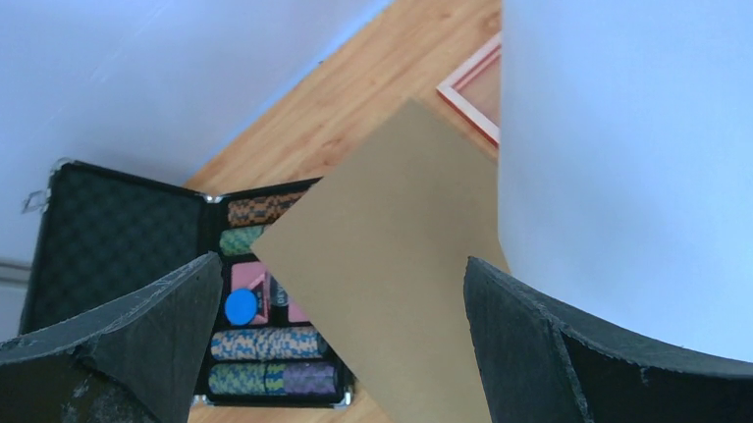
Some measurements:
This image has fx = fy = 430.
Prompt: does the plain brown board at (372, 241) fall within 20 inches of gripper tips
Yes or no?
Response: yes

